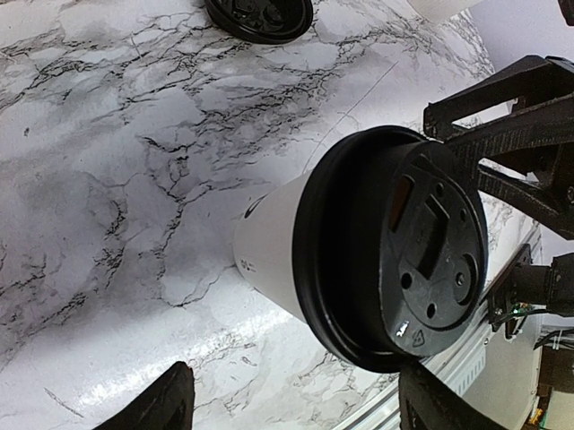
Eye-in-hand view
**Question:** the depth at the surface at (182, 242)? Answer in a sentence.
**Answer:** Its depth is about 16.7 centimeters.

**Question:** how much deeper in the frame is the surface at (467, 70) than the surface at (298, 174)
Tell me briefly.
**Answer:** Around 15.5 centimeters deeper.

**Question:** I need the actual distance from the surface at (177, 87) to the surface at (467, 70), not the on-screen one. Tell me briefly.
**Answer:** Somewhere around 41.2 centimeters.

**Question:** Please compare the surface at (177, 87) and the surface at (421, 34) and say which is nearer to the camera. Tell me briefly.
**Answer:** The surface at (177, 87), it seems.

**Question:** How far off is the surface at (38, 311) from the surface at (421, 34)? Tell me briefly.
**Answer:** Roughly 45.4 centimeters.

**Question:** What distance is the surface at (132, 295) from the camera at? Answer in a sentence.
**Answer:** The camera is 15.0 centimeters from the surface at (132, 295).

